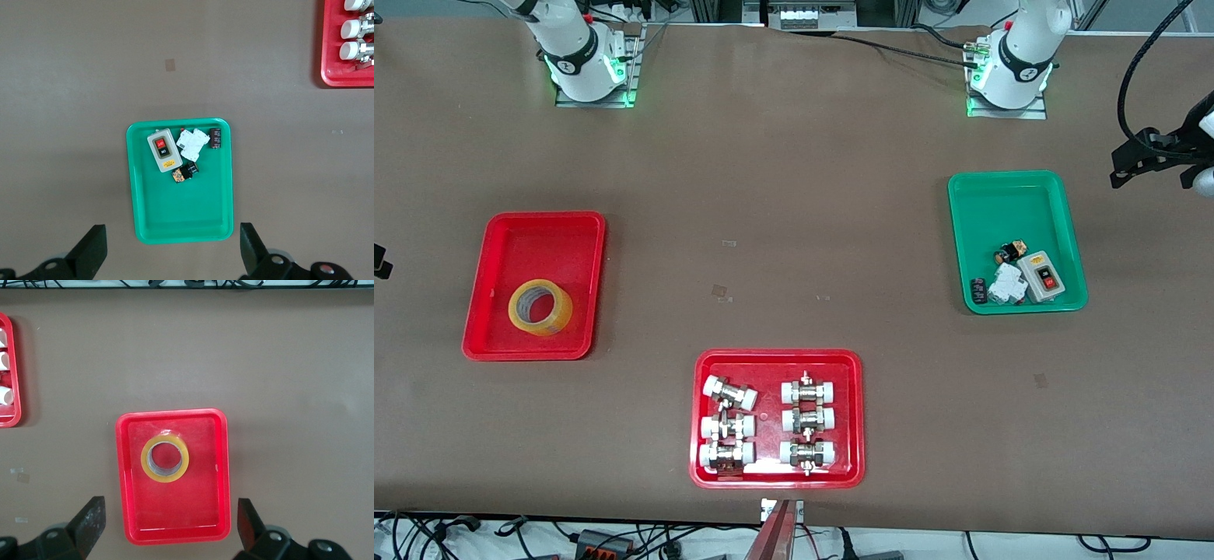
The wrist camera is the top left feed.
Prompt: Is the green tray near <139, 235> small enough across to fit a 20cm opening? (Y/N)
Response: N

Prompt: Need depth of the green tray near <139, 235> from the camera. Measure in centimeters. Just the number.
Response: 60.5

